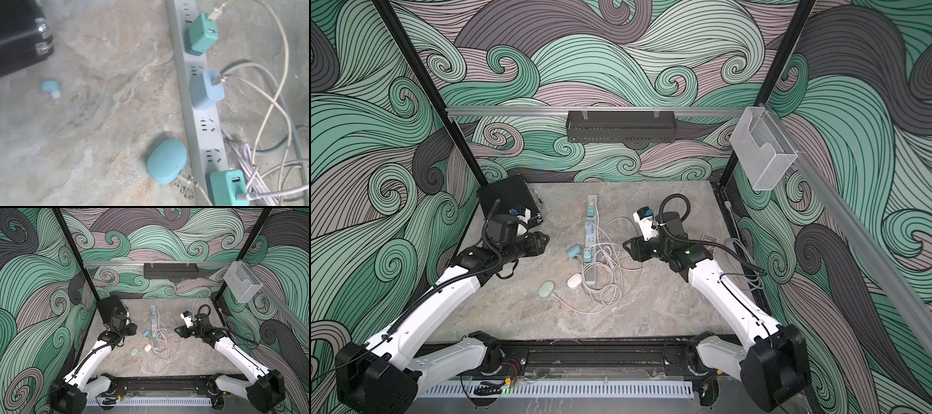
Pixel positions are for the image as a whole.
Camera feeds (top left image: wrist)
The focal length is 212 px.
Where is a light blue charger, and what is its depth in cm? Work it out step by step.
Location: (206, 88)
Endpoints: (190, 92), (223, 85)
Span in the image = sqrt((223 - 190)^2 + (92 - 85)^2) = 34 px
Actual span: about 4.7 cm
Distance = focal length * actual span / span in the image = 212 * 4.7 / 34 = 29.3 cm
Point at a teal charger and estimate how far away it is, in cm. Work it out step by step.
Location: (201, 34)
Endpoints: (191, 23), (212, 44)
Span in the image = sqrt((212 - 191)^2 + (44 - 23)^2) = 30 px
Actual span: about 4.6 cm
Distance = focal length * actual span / span in the image = 212 * 4.6 / 30 = 32.5 cm
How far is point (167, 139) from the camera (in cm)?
29.7
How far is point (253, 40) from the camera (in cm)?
45.0
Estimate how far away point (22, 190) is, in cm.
24.5
